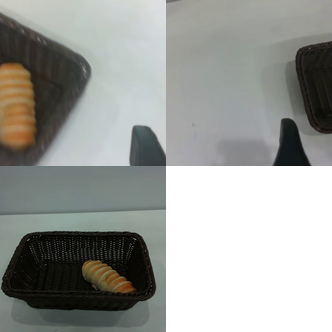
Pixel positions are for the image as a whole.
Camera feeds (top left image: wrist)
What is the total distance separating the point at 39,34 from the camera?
39.9 cm

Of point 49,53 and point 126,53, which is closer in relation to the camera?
point 49,53

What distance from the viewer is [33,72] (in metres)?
0.472

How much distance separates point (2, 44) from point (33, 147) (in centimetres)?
19.8

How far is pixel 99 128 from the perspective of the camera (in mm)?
459

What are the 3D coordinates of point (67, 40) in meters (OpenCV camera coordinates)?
(-0.030, -0.084, 0.519)

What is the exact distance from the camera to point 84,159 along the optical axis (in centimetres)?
43.6

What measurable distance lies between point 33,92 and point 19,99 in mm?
66

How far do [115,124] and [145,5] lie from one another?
0.275 meters

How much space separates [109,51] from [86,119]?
146mm

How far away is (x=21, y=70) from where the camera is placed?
42.8 cm

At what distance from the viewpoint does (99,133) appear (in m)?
0.455

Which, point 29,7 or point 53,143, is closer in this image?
point 53,143

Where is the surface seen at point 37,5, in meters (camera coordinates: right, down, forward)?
(-0.095, -0.163, 0.546)

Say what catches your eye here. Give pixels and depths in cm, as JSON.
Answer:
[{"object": "bread", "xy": [13, 103], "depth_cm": 39.0}, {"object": "basket", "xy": [62, 63], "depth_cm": 41.0}]

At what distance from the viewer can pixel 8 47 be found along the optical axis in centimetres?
45.1

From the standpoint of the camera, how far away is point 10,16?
1.732 ft

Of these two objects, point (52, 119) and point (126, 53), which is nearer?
point (52, 119)
